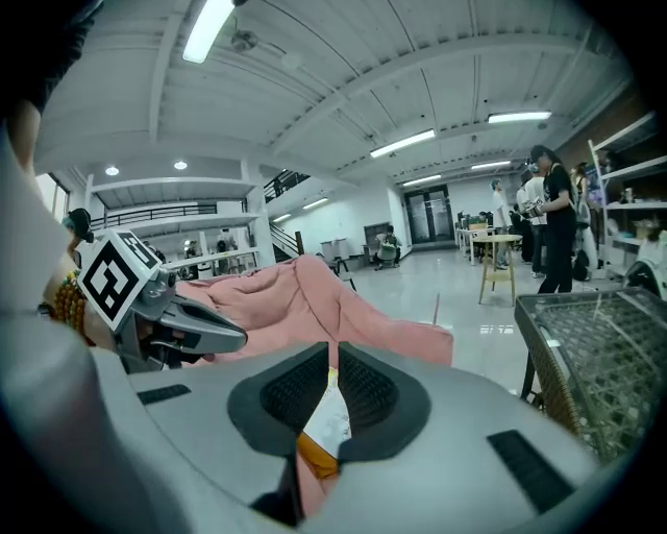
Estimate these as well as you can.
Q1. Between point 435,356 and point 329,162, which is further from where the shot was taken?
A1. point 329,162

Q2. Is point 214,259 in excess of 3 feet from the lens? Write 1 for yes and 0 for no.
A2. 1

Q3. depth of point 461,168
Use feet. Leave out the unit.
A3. 12.6

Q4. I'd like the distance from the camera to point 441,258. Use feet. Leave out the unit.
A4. 13.4

